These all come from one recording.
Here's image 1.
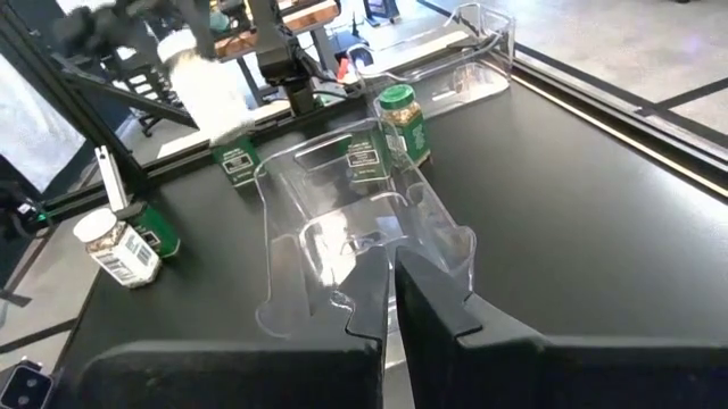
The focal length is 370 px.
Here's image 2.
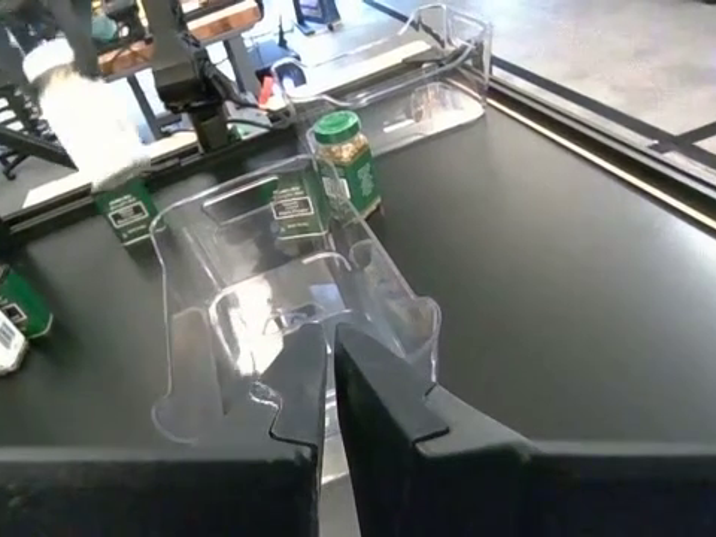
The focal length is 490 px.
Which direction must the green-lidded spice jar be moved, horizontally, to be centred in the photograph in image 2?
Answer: right
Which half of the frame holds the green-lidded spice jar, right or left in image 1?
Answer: left
